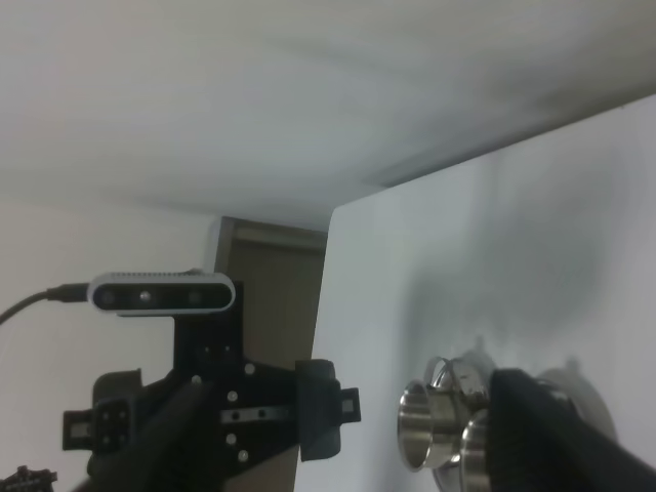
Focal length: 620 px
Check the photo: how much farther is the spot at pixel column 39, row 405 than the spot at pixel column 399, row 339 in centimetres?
My estimate is 37.6 cm.

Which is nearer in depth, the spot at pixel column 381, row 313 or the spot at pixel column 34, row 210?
The spot at pixel column 381, row 313, it seems.

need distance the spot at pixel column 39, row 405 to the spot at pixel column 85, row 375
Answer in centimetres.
Best guess: 7.8 cm.

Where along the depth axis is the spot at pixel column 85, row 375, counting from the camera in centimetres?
It's roughly 100.6 cm from the lens.

